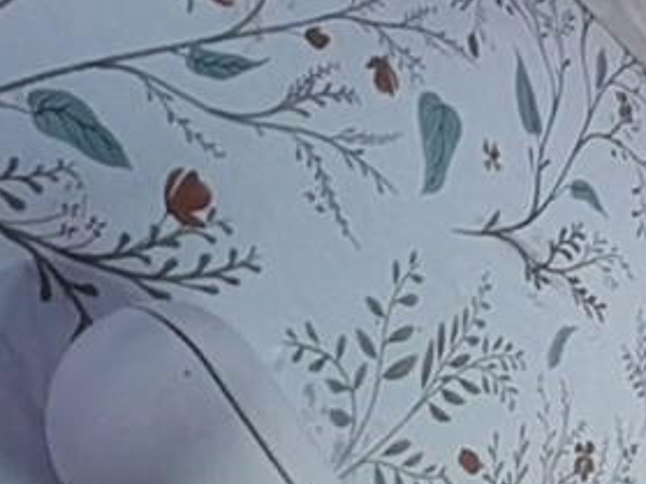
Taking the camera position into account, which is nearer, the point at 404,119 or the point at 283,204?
the point at 283,204

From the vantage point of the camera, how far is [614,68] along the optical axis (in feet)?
1.08

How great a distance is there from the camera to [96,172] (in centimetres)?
14.2

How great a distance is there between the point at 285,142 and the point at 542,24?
15.6 cm

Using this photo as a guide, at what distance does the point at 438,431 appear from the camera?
193 mm

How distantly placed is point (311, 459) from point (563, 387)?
0.13 m

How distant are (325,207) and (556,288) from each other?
0.336ft

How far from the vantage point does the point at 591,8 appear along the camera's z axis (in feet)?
1.06

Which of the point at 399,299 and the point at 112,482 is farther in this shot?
the point at 399,299

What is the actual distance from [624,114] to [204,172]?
9.02 inches

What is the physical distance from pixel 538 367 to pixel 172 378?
14.4cm

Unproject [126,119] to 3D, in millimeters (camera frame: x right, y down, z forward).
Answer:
(-38, -23, 149)

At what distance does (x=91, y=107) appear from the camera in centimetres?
14.4

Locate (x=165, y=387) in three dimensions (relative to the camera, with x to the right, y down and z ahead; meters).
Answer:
(-0.023, 0.022, 0.116)

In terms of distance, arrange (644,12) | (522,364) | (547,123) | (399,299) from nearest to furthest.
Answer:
(399,299)
(522,364)
(547,123)
(644,12)

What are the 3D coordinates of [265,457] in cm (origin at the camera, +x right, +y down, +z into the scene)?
(-0.9, 3.5, 12.5)

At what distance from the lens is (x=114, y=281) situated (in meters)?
0.14

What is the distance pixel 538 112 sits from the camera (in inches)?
10.46

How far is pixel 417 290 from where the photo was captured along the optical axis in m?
0.20

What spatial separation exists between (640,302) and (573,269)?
55 millimetres

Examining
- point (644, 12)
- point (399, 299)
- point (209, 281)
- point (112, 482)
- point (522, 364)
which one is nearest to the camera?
point (112, 482)

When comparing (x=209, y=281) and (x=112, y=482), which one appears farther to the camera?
(x=209, y=281)

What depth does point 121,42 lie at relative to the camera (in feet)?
0.50
